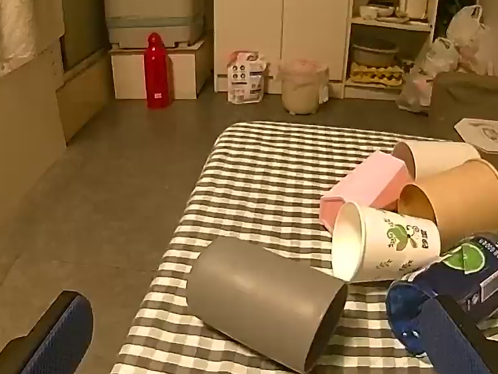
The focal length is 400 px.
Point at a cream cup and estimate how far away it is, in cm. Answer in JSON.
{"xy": [440, 156], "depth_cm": 40.8}
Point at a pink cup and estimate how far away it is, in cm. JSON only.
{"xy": [364, 185], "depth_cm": 38.8}
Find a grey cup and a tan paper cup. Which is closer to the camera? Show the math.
Grey cup: pixel (264, 303), depth ≈ 24.7 cm
Tan paper cup: pixel (457, 199), depth ≈ 33.5 cm
Comparison: 24.7 < 33.5
Closer to the camera: grey cup
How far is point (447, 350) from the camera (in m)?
0.084
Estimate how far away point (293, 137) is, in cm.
58.5
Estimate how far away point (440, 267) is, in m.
0.266
